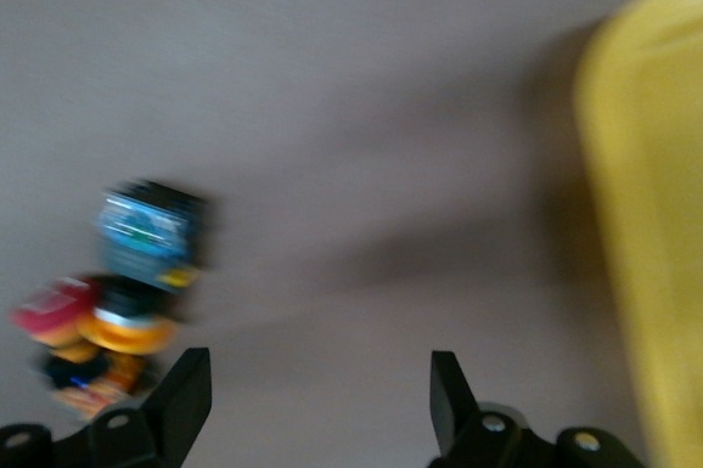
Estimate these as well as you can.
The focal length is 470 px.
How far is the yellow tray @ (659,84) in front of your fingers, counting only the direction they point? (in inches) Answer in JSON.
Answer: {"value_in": 2}
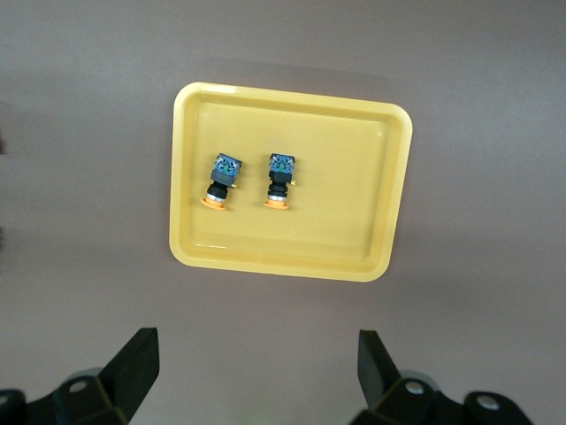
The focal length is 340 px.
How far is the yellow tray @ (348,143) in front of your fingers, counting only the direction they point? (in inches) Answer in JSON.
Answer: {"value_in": 14}
